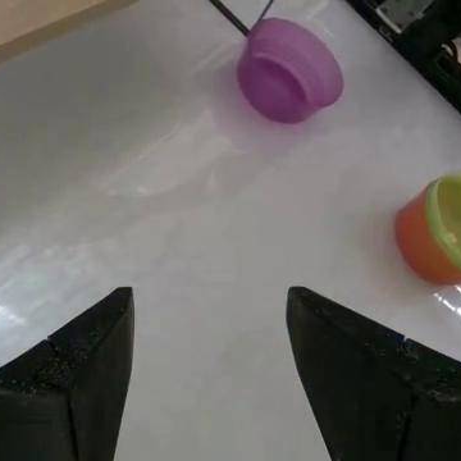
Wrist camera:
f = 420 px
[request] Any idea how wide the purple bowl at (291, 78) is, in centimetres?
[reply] 11.3 cm
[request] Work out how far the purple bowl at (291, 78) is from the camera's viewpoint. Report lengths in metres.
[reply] About 0.482 m.
